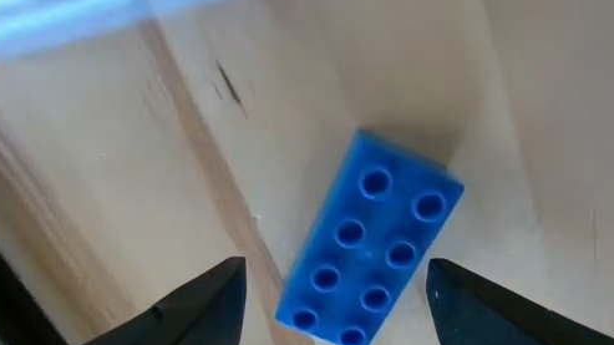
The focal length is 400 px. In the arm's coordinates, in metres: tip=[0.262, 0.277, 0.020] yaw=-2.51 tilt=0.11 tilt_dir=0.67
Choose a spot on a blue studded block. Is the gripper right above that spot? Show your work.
Blue studded block: pixel (370, 257)
Going straight down, the gripper lands at: (346, 259)
Error right in the image ≈ 0.007 m
Error up in the image ≈ 0.001 m
Image right, in the arm's axes = (cos(yaw), sin(yaw)) = (cos(-2.51), sin(-2.51)) = (-0.807, -0.590)
Image up, in the arm's axes = (-sin(yaw), cos(yaw)) = (0.590, -0.807)
Move = error right × image right + error up × image up = 0.007 × (-0.807, -0.590) + 0.001 × (0.590, -0.807) = (-0.005, -0.005) m
New position = tip + move = (0.262, 0.277) + (-0.005, -0.005) = (0.257, 0.272) m
Distance to move = √((-0.005)² + (-0.005)²) = 0.007 m
Lined up (within 0.02 m)? 0.007 < 0.02, so yes
